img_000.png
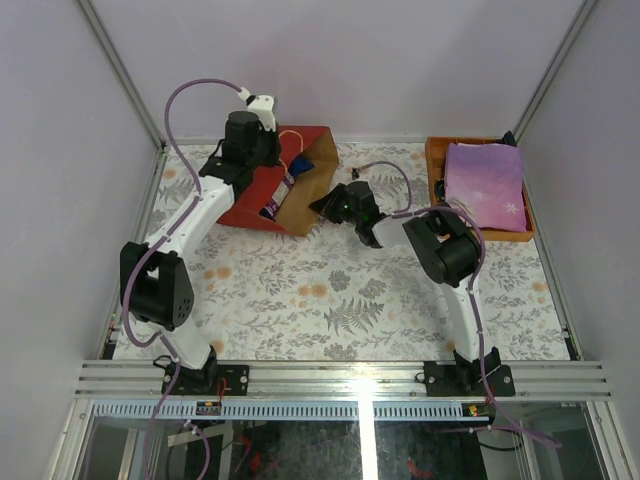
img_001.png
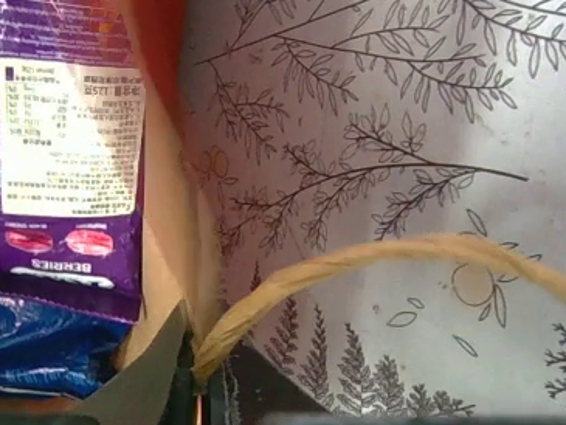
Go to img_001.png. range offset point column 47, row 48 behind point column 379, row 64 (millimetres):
29
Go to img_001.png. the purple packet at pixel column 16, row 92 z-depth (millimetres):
197
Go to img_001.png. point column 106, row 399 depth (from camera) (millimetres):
82
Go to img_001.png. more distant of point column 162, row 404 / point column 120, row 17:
point column 120, row 17
